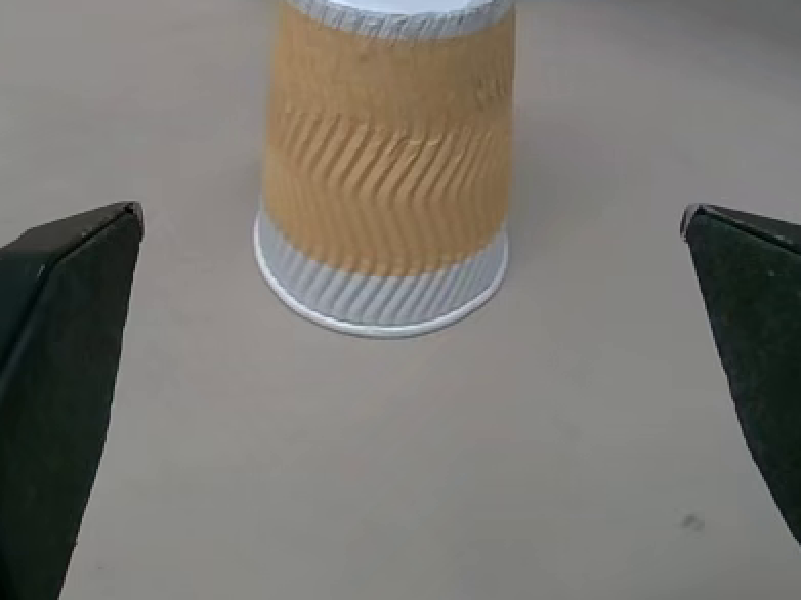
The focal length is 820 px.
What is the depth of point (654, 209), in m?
0.238
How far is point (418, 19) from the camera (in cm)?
17.1
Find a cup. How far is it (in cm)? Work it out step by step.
Location: (388, 166)
Endpoints: (268, 121), (512, 133)
Apparent size = sqrt((512 - 268)^2 + (133 - 121)^2) = 244 px
True size ≈ 6.0 cm
Distance = focal length * true size / apparent size = 820 * 6.0 / 244 = 20.2 cm
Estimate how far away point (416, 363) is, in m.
0.194
